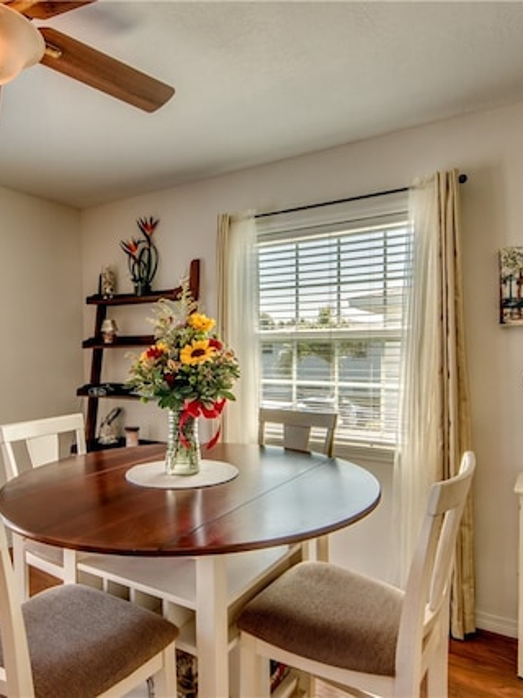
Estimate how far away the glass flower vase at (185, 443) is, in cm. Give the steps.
Endpoints: (180, 410), (180, 476)
Actual span ≈ 23.6 cm
Span in pixels = 476 - 410 = 66 px
Focal length ≈ 490 px
Distance = focal length * actual span / span in pixels = 490 * 23.6 / 66 = 175.2 cm
